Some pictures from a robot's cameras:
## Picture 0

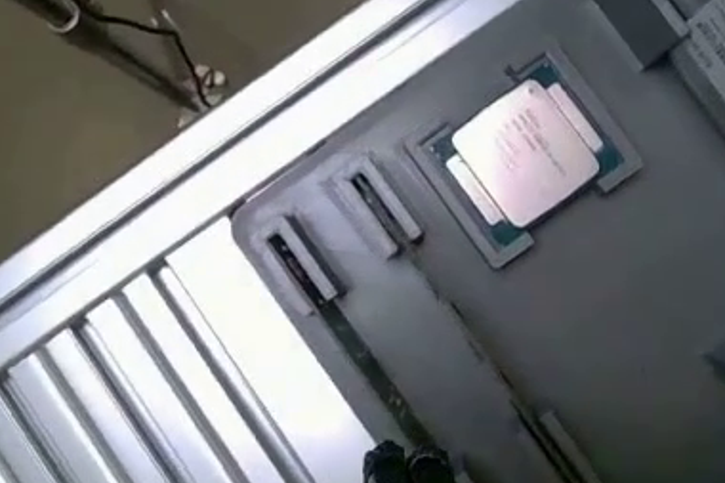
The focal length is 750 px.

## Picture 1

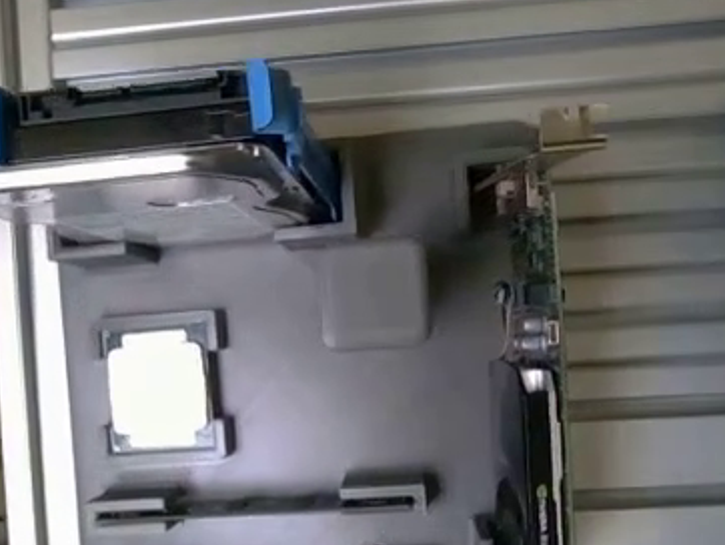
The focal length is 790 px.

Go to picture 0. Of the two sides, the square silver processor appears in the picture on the right.
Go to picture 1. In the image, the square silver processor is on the left.
